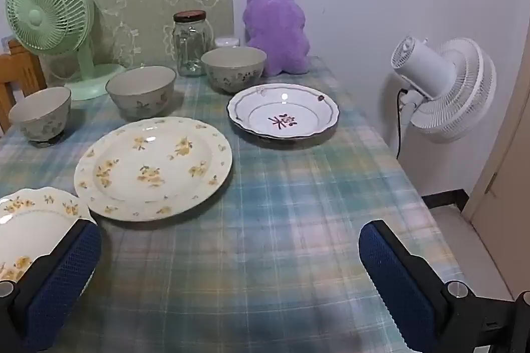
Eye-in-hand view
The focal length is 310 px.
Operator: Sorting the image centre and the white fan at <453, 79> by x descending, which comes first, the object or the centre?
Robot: The object.
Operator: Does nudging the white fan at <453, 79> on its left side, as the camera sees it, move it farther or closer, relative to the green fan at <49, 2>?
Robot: Farther.
